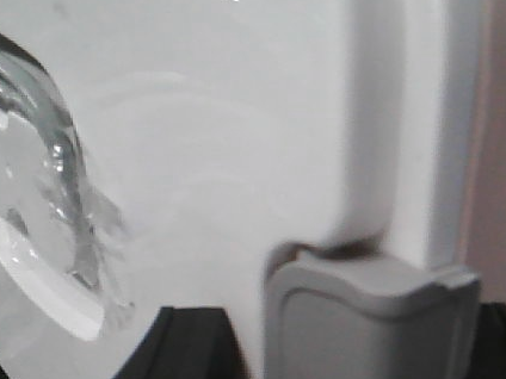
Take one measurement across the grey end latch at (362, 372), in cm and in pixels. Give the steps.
True size ≈ 3.3 cm
Edges: (265, 369), (463, 376)
Size in pixels = √((463 − 265)² + (376 − 369)²) = 198 px
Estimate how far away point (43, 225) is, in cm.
17.3
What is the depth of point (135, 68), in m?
0.116
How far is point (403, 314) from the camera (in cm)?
7.8
